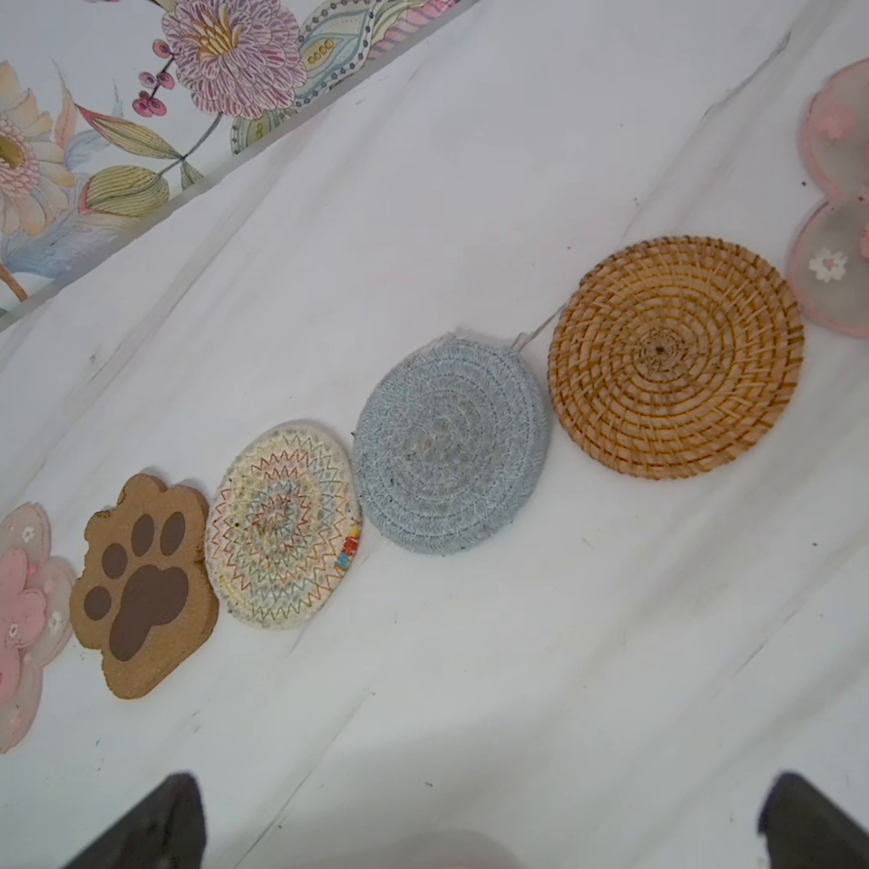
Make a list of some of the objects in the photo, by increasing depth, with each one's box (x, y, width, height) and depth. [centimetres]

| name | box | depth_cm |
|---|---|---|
| brown woven rattan coaster | [549, 237, 254, 242] | 25.2 |
| blue woven coaster | [353, 335, 197, 220] | 28.5 |
| multicolored woven coaster | [206, 424, 156, 205] | 31.5 |
| brown paw-shaped coaster | [71, 474, 147, 225] | 34.6 |

